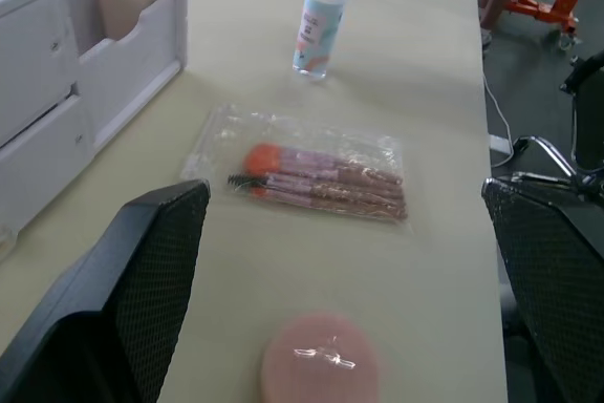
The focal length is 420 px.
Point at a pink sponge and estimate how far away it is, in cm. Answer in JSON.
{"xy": [320, 360], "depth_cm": 19.9}
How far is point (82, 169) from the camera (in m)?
0.243
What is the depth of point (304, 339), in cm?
20.4
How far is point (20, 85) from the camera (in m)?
0.179
